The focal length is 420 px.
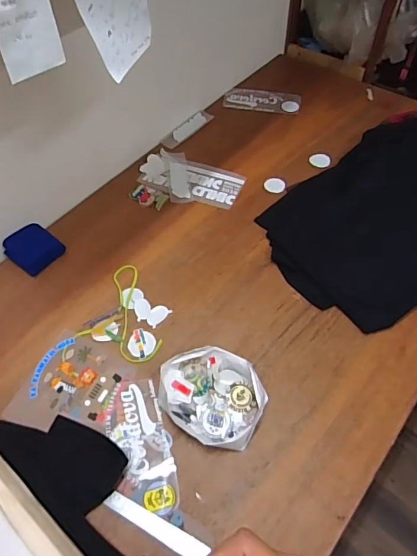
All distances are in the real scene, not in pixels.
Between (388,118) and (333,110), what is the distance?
16.9 centimetres

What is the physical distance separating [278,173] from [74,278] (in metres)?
0.63

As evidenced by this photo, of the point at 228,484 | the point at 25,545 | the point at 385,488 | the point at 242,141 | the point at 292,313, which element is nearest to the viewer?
the point at 25,545

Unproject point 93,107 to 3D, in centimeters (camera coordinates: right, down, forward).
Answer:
(-29.1, -43.0, 103.0)

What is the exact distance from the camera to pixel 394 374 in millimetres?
862

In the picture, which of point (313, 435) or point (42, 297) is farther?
point (42, 297)

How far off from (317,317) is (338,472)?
30.4 centimetres

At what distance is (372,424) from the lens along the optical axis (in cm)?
81.3

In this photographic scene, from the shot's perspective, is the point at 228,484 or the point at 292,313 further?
the point at 292,313

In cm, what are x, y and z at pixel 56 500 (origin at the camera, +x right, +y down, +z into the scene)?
(-24.5, 35.7, 68.0)

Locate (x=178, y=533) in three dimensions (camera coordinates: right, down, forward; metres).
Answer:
(-0.050, 0.412, 0.701)

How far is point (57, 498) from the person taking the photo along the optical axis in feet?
2.24

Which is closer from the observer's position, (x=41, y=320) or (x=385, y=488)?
(x=41, y=320)

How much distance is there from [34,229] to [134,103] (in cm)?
43.4

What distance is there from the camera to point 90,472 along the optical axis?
2.362ft

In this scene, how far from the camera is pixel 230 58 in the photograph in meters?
1.40

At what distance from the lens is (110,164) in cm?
116.8

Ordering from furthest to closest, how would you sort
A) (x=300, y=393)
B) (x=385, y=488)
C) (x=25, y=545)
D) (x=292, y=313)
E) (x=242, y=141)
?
(x=385, y=488), (x=242, y=141), (x=292, y=313), (x=300, y=393), (x=25, y=545)

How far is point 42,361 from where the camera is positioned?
0.87 m

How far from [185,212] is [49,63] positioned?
2.059ft

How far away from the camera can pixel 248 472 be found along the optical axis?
0.76 metres

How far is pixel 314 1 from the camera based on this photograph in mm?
1453

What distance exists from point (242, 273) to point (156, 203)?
0.31 m
